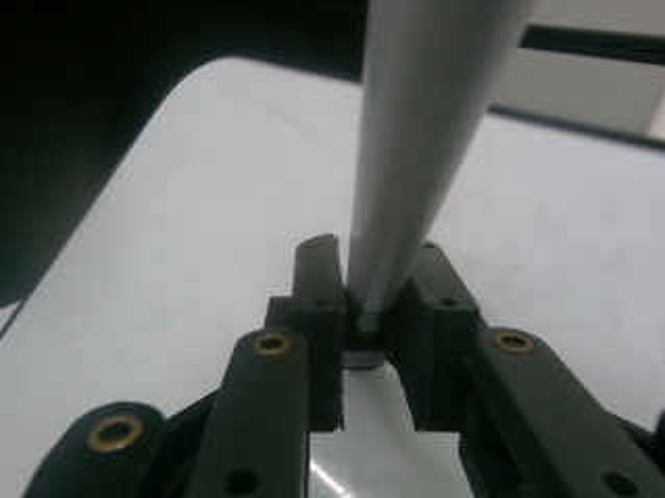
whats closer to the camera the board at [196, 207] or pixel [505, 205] Pixel [505, 205]
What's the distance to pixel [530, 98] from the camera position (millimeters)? About 1358 millimetres
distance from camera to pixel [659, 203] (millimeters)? About 106 millimetres
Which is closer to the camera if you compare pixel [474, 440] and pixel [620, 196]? Pixel [474, 440]
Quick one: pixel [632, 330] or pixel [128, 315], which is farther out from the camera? Pixel [128, 315]
